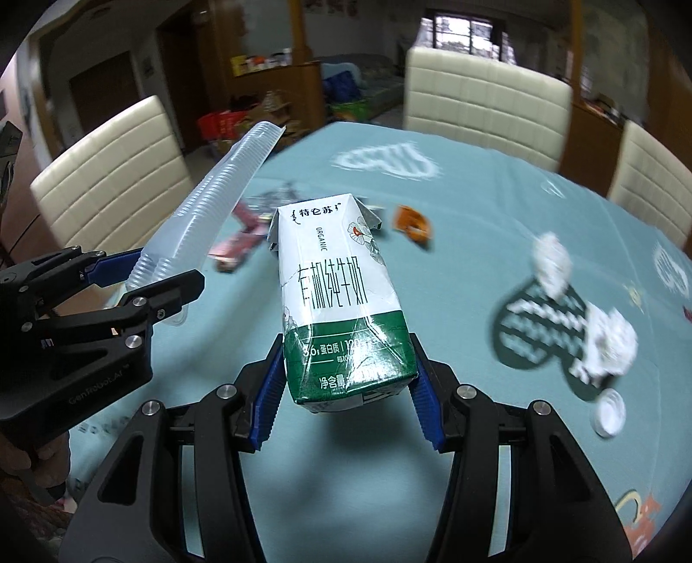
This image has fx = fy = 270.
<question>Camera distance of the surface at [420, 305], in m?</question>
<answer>approximately 0.214 m</answer>
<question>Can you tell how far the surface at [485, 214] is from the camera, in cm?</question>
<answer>approximately 29.1 cm</answer>
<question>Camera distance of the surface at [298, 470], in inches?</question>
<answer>approximately 5.3 in</answer>
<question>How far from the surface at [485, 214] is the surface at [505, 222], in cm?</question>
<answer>approximately 2.8 cm</answer>
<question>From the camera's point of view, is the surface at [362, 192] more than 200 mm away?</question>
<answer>yes</answer>
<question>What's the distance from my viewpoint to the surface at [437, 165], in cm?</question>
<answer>approximately 37.9 cm</answer>
